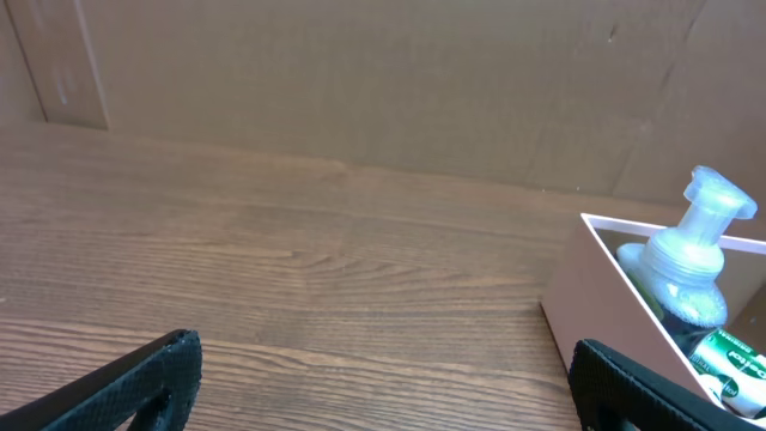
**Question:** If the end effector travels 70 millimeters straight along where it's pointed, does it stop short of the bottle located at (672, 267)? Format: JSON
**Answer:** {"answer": true}

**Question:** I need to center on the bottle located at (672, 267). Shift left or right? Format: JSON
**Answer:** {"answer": "right"}

